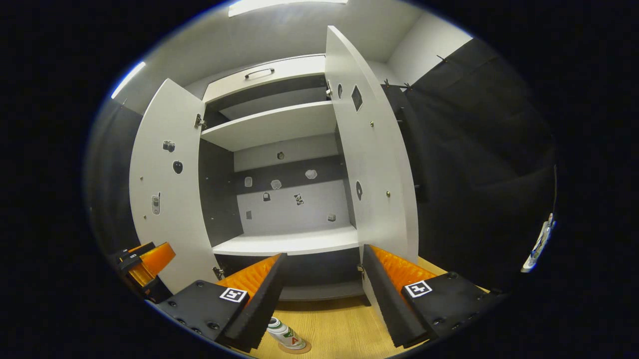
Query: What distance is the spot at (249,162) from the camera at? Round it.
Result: roughly 67 centimeters
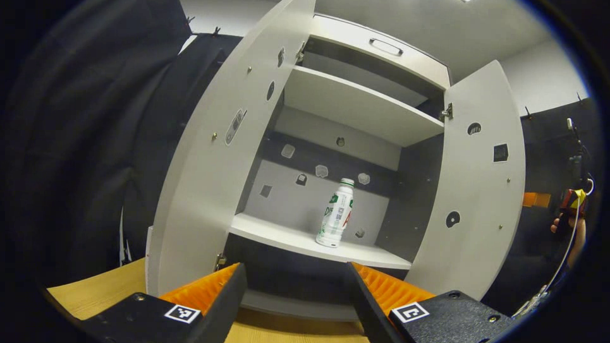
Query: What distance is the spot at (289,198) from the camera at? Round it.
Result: roughly 70 centimeters
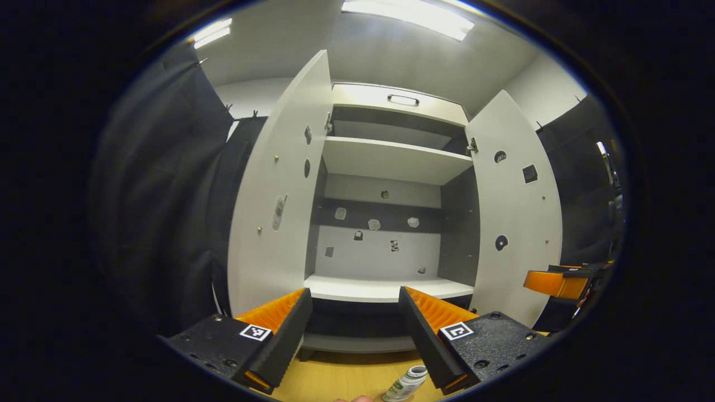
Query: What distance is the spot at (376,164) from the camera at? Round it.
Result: roughly 62 centimeters
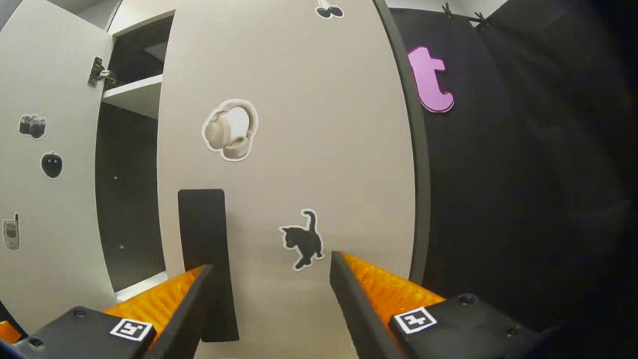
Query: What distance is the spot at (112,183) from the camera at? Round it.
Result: roughly 33 centimeters
